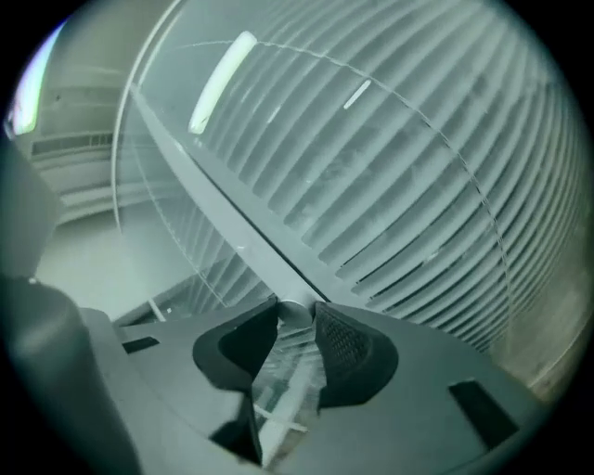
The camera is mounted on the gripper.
Query: Depth reading at the small pale round knob, in meters? Digits only. Write N/A for anything that's not in the picture.
Result: 0.106
Query: How far into the scene is the point at (327, 337), counting from the camera, in meters? Digits only.
Result: 0.089
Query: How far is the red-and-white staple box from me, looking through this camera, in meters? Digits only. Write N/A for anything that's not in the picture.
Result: N/A
Query: Can you tell how far the point at (348, 273) is from the camera, in meters? Digits only.
Result: 0.143
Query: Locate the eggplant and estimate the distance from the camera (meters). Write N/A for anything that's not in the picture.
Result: N/A
